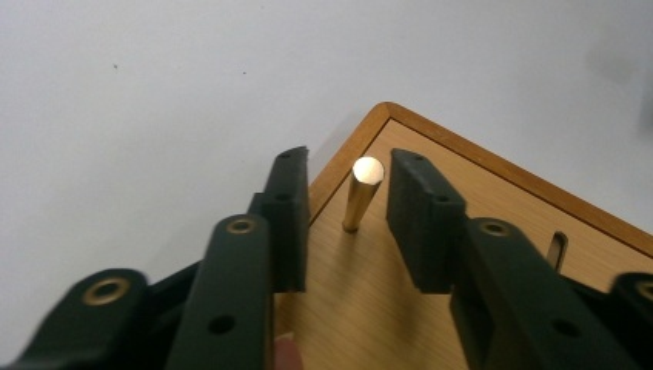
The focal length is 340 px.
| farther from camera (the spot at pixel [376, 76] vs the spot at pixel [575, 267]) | the spot at pixel [376, 76] |
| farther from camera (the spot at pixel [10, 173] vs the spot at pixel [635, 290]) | the spot at pixel [10, 173] |
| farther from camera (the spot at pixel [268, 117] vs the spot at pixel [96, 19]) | the spot at pixel [96, 19] |
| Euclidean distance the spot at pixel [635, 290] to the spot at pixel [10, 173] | 21 centimetres |
